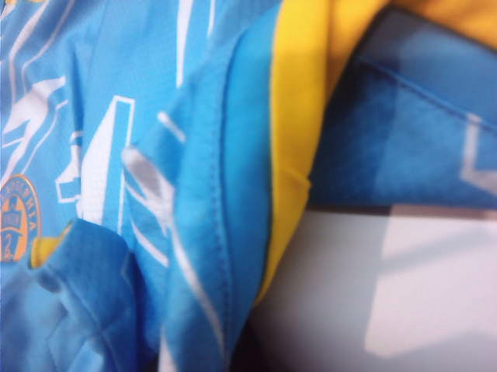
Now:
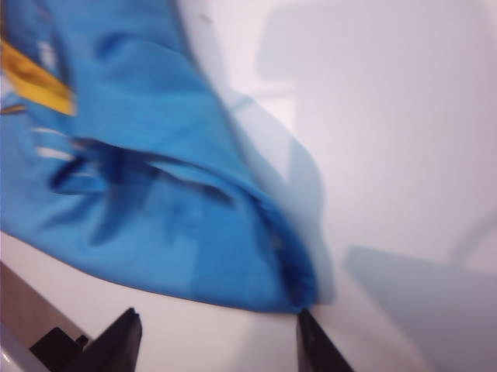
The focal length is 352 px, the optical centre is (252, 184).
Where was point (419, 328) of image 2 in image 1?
out of view
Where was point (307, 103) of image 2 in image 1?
out of view
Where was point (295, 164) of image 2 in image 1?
out of view
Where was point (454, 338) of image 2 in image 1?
out of view
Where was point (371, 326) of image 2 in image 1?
out of view
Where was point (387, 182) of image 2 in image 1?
out of view
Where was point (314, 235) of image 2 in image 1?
out of view
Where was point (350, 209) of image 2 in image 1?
out of view
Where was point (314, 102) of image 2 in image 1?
out of view
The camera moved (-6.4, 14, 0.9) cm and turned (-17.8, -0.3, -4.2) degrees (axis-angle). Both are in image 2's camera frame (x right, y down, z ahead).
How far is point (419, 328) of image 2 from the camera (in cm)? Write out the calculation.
Match in image 1: out of view, so can't triangulate
Depth ~ 13.6 cm
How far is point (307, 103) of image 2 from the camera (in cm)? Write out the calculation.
Match in image 1: out of view, so can't triangulate
Depth ~ 15.5 cm
